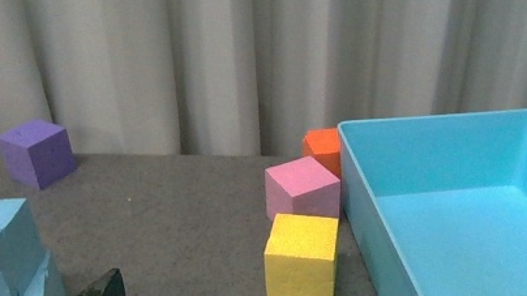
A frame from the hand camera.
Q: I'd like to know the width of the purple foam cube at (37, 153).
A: Best guess: 0.081 meters.
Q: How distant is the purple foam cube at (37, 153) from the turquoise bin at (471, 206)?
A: I get 0.514 meters.
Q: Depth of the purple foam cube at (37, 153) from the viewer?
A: It's 0.618 meters away.
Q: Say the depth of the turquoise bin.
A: Maybe 0.594 meters.
